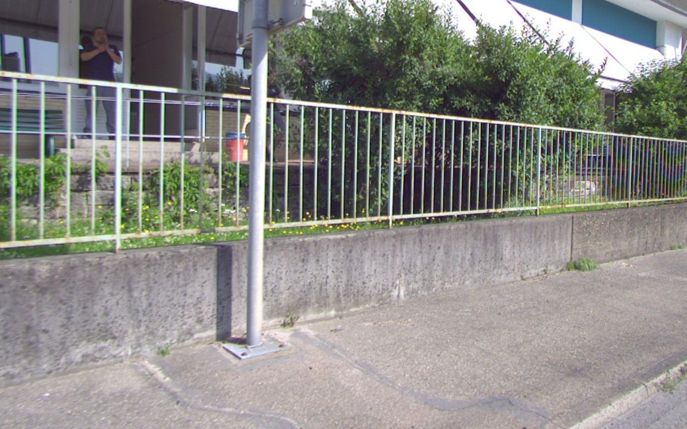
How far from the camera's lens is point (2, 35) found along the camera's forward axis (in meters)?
18.0

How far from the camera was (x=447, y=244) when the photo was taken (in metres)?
5.59

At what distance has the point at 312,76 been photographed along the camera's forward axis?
687cm

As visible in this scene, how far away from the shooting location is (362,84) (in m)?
6.89

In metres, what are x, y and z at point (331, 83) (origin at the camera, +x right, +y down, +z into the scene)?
(-0.15, -1.59, 6.88)

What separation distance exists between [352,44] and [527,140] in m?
2.39

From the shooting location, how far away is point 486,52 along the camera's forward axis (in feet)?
28.6

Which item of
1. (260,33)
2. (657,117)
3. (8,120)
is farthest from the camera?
(657,117)

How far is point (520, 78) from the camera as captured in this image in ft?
24.4

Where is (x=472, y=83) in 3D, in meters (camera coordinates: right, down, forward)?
(1.80, -1.75, 7.56)

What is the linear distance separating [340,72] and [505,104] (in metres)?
2.44

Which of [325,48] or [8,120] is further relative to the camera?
[8,120]

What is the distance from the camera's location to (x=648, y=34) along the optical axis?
21331mm

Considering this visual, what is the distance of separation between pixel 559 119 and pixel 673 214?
2900 millimetres

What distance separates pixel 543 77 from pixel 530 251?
8.98 feet

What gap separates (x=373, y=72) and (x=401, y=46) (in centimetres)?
50

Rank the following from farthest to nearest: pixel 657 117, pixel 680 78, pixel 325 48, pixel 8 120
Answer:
pixel 680 78 > pixel 657 117 > pixel 8 120 > pixel 325 48

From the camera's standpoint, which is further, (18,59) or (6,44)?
(6,44)

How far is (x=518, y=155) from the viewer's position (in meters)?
8.00

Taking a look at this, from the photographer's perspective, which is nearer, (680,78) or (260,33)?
(260,33)

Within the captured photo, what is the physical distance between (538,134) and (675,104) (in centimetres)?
784

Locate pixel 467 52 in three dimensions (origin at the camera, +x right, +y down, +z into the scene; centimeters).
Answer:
(213, -268, 926)

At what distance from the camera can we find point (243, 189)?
23.5 ft
